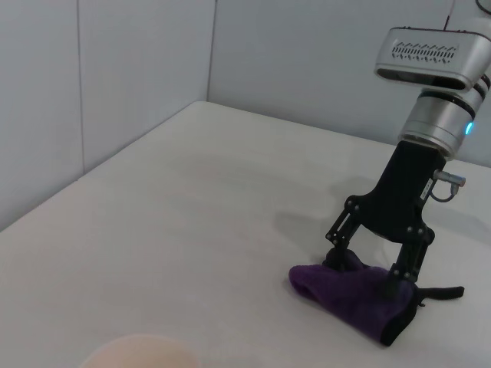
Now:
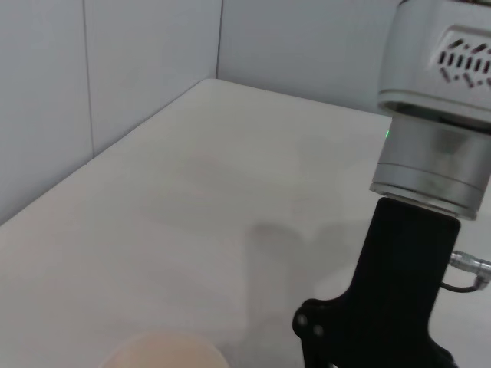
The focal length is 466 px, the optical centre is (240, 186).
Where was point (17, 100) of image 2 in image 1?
[11, 118]
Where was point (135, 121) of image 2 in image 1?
[126, 140]
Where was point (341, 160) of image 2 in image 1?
[325, 181]
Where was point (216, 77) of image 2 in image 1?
[207, 99]
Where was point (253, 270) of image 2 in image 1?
[234, 284]
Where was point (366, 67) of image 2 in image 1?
[350, 93]
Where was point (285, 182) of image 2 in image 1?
[270, 200]
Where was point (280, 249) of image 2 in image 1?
[261, 264]
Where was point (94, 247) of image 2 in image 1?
[81, 260]
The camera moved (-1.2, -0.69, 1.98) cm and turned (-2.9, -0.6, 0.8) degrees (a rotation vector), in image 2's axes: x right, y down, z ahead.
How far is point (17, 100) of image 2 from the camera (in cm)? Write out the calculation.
Match in image 1: (11, 118)
Lens distortion: small
Without the rotation = (11, 118) rotated by (2.9, 0.6, -0.8) degrees = (14, 97)
Shift in x = 14 - 17 = -3 px, too small to triangulate
Depth by eye ≈ 44.2 cm
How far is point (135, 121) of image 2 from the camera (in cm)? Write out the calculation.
Match in image 1: (126, 140)
Lens distortion: small
Without the rotation = (126, 140) rotated by (2.9, 0.6, -0.8) degrees = (130, 118)
Shift in x = 130 - 135 = -5 px, too small to triangulate
Depth by eye ≈ 66.8 cm
